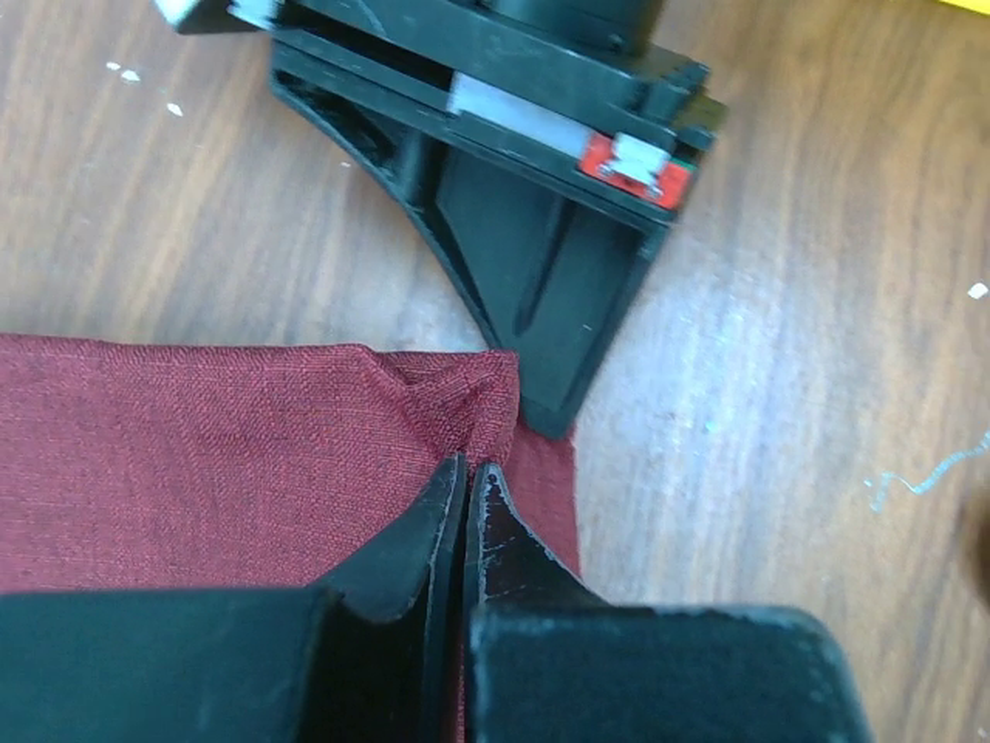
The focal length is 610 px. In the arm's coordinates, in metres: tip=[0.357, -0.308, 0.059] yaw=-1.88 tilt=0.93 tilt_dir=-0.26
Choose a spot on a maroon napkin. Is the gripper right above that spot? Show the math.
Maroon napkin: pixel (201, 466)
Going straight down, the gripper lands at: (486, 465)
Offset right in the image ≈ -0.085 m
Offset up in the image ≈ 0.000 m
Image right, in the arm's axes = (cos(yaw), sin(yaw)) = (cos(-1.88), sin(-1.88)) = (-0.304, -0.953)
Image up, in the arm's axes = (-sin(yaw), cos(yaw)) = (0.953, -0.304)
Move = offset right × image right + offset up × image up = -0.085 × (-0.304, -0.953) + 0.000 × (0.953, -0.304) = (0.026, 0.081) m
Target = tip + move = (0.357, -0.308) + (0.026, 0.081) = (0.383, -0.227) m
Length of the move = √(0.026² + 0.081²) = 0.085 m
Lined up (within 0.02 m)? 0.085 ≥ 0.02, so no
